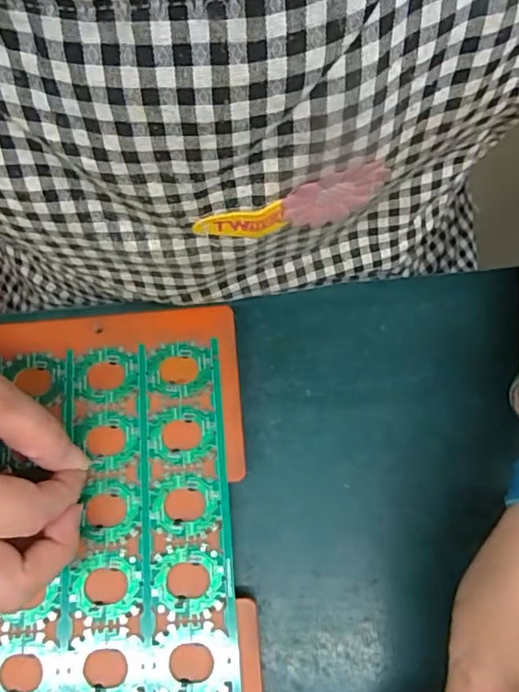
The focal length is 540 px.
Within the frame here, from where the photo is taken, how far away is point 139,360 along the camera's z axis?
11.19 inches

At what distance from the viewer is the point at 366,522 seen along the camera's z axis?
0.915ft

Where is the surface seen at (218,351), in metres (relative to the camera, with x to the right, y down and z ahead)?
(-0.023, 0.003, 0.285)

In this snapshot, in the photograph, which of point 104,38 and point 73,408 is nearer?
point 104,38

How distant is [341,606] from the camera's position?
0.267m

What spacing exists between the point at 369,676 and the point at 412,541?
65mm

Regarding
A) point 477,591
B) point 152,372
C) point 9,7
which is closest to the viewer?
point 9,7

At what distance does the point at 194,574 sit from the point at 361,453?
10.4 cm

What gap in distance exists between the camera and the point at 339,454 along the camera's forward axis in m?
0.289

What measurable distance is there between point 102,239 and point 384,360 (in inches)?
6.55

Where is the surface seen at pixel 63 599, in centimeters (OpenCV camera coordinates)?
(-9.3, 11.9, 24.9)

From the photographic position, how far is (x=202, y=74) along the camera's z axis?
14.0 centimetres

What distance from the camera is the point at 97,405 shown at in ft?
0.908

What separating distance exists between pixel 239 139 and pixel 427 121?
0.069 meters

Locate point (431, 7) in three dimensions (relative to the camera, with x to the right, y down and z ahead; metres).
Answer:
(0.045, -0.091, 0.147)

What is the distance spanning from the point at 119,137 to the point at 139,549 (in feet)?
0.619

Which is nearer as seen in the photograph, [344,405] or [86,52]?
[86,52]

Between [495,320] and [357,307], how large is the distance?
0.071m

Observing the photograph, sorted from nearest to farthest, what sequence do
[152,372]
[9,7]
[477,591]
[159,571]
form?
[9,7] → [477,591] → [159,571] → [152,372]

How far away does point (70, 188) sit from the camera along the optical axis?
192 millimetres

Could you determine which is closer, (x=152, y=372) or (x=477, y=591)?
(x=477, y=591)

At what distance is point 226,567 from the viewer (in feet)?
0.836

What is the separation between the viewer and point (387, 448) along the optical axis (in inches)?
11.31
